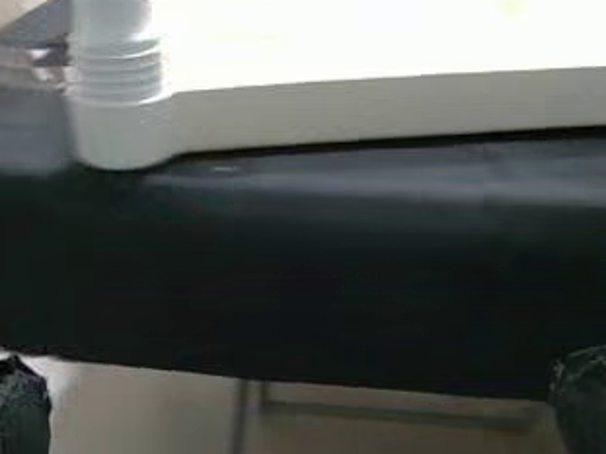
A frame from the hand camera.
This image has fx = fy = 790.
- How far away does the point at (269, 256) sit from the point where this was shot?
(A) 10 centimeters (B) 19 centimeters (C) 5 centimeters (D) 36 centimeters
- D
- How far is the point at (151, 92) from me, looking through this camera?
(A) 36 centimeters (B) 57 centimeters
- A
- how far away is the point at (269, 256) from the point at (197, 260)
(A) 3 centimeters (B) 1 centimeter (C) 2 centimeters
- A
